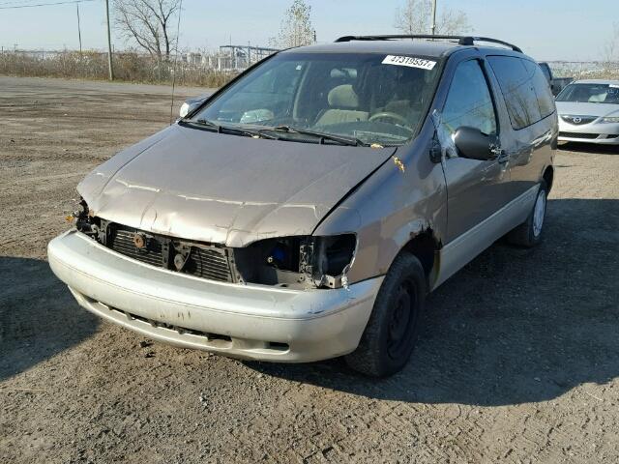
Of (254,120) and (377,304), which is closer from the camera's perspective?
(377,304)

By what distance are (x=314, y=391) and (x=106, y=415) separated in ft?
3.52

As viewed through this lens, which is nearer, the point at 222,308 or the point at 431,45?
the point at 222,308

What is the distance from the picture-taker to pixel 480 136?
3.67 meters

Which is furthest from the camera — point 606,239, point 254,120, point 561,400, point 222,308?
point 606,239

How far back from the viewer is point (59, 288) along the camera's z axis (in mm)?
4445

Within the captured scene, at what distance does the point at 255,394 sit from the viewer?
10.6 feet

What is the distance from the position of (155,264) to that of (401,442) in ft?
4.93

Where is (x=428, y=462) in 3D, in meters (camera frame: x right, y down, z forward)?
(0.54, 1.05, 2.77)

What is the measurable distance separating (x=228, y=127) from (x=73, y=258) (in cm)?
138

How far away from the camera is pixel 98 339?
3750 millimetres

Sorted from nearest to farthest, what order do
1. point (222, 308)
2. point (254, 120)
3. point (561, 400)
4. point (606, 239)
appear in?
point (222, 308) < point (561, 400) < point (254, 120) < point (606, 239)

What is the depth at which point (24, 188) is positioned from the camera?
7664 mm

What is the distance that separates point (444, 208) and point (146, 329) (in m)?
1.87

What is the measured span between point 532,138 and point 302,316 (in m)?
3.47

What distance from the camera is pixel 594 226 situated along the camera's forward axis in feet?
22.6

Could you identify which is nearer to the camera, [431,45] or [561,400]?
[561,400]

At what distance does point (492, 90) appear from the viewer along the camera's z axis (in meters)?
4.64

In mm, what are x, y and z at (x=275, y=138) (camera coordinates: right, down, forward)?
(-212, -576, 3750)

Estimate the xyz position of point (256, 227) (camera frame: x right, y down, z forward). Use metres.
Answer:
(-0.25, -0.02, 2.87)

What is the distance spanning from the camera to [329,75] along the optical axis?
4.30m

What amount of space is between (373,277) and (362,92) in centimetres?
156

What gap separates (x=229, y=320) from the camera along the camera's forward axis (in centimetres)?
278
